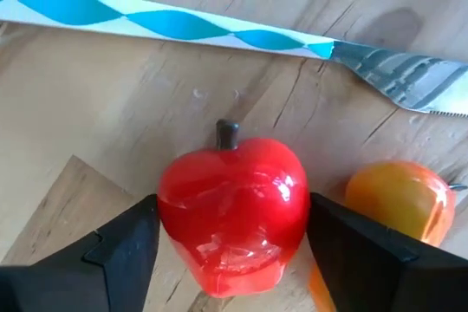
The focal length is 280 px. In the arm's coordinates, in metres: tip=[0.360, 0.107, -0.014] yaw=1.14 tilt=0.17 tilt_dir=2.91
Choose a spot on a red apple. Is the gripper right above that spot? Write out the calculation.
Red apple: pixel (235, 212)
Spot straight below the gripper: (237, 203)
Offset right in the image ≈ -0.002 m
Offset up in the image ≈ 0.006 m, ignoring height (the point only appears below the landing spot because of the viewpoint)
Image right, in the arm's axes = (cos(yaw), sin(yaw)) = (cos(1.14), sin(1.14)) = (0.418, 0.909)
Image up, in the arm's axes = (-sin(yaw), cos(yaw)) = (-0.909, 0.418)
Move = offset right * image right + offset up * image up = -0.002 * (0.418, 0.909) + 0.006 * (-0.909, 0.418) = (-0.006, 0.001) m
Target = tip + move = (0.360, 0.107) + (-0.006, 0.001) = (0.354, 0.108) m
Distance to move = sqrt((-0.006)^2 + 0.001^2) = 0.006 m
Lined up (within 0.02 m)? 0.006 < 0.02, so yes
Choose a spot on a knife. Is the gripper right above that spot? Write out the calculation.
Knife: pixel (274, 39)
Spot straight below the gripper: (237, 203)
Offset right in the image ≈ 0.010 m
Offset up in the image ≈ 0.058 m
Image right, in the arm's axes = (cos(yaw), sin(yaw)) = (cos(1.14), sin(1.14)) = (0.418, 0.909)
Image up, in the arm's axes = (-sin(yaw), cos(yaw)) = (-0.909, 0.418)
Move = offset right * image right + offset up * image up = 0.010 * (0.418, 0.909) + 0.058 * (-0.909, 0.418) = (-0.049, 0.033) m
Target = tip + move = (0.360, 0.107) + (-0.049, 0.033) = (0.311, 0.140) m
Distance to move = sqrt((-0.049)^2 + 0.033^2) = 0.059 m
Lined up (within 0.02 m)? 0.059 >= 0.02, so no
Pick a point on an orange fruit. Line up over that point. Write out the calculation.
Orange fruit: pixel (399, 199)
Spot straight below the gripper: (237, 203)
Offset right in the image ≈ 0.043 m
Offset up in the image ≈ 0.013 m
Image right, in the arm's axes = (cos(yaw), sin(yaw)) = (cos(1.14), sin(1.14)) = (0.418, 0.909)
Image up, in the arm's axes = (-sin(yaw), cos(yaw)) = (-0.909, 0.418)
Move = offset right * image right + offset up * image up = 0.043 * (0.418, 0.909) + 0.013 * (-0.909, 0.418) = (0.006, 0.045) m
Target = tip + move = (0.360, 0.107) + (0.006, 0.045) = (0.366, 0.152) m
Distance to move = sqrt(0.006^2 + 0.045^2) = 0.045 m
Lined up to begin with (within 0.02 m)? 0.045 >= 0.02, so no
